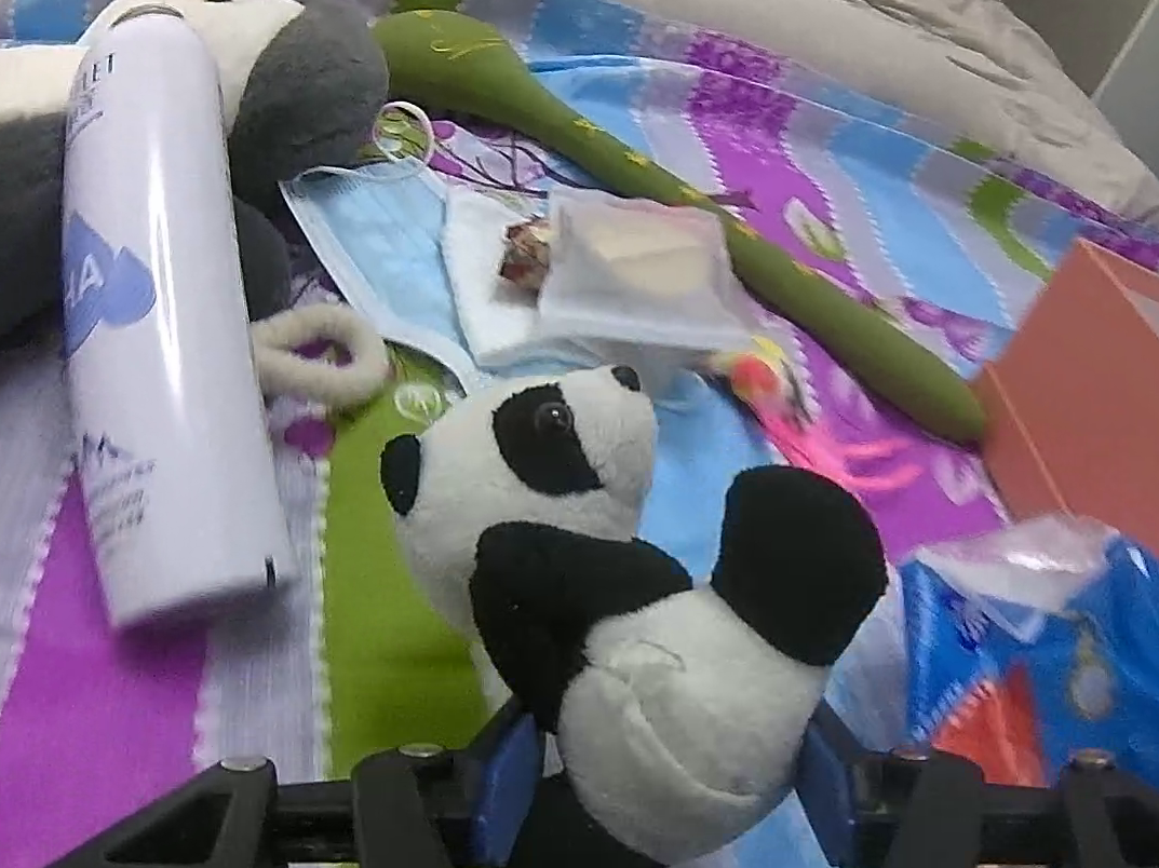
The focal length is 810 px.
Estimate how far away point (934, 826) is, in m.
0.081
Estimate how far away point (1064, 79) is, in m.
1.038
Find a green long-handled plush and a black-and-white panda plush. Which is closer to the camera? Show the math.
Green long-handled plush: at (445, 60), depth ≈ 42.5 cm
Black-and-white panda plush: at (541, 450), depth ≈ 14.3 cm
Depths: 14.3 < 42.5
Closer: black-and-white panda plush
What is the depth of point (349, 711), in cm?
21.4
